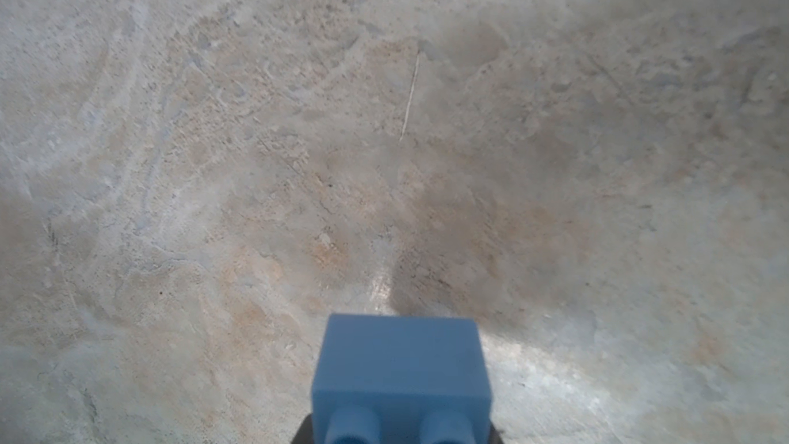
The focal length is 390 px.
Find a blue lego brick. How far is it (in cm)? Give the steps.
Pixel: (400, 394)
Edges: (313, 423), (490, 423)
Apparent size = 490 − 313 = 177 px
True size ≈ 3.3 cm
Distance from the camera = focal length × true size / apparent size = 390 × 3.3 / 177 = 7.3 cm
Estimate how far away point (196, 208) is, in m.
0.14
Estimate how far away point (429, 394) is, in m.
0.07
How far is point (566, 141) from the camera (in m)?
0.11
